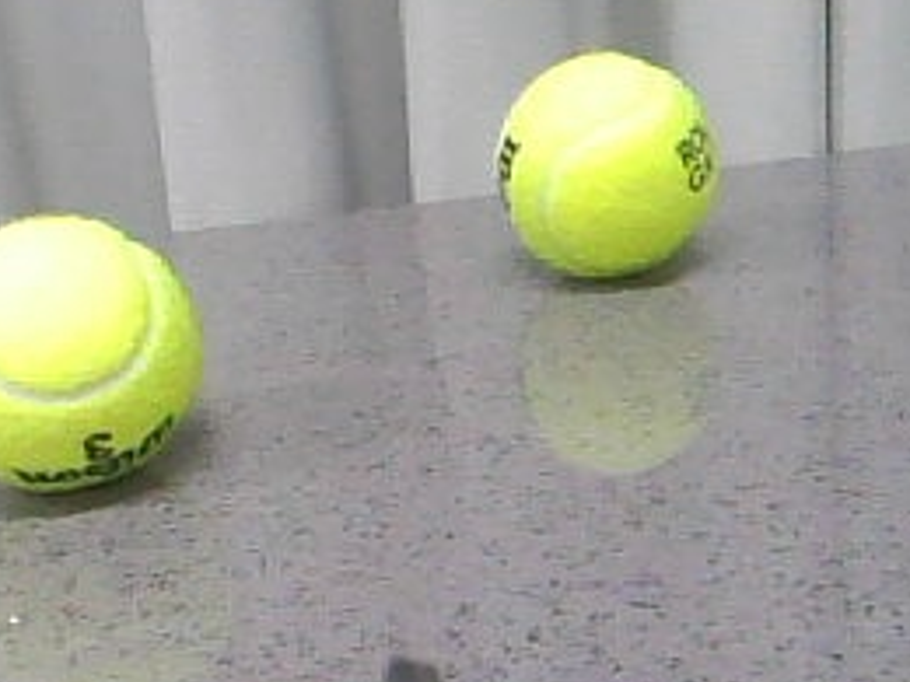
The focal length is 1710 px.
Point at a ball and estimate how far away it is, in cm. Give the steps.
Pixel: (57, 334)
Opposite edges: (24, 222), (89, 483)
Span in the image = sqrt((89 - 24)^2 + (483 - 222)^2) = 269 px
Actual span ≈ 6.8 cm
Distance = focal length * actual span / span in the image = 1710 * 6.8 / 269 = 43.2 cm
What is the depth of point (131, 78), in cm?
66.4
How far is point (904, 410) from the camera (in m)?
0.420
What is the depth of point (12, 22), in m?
0.665
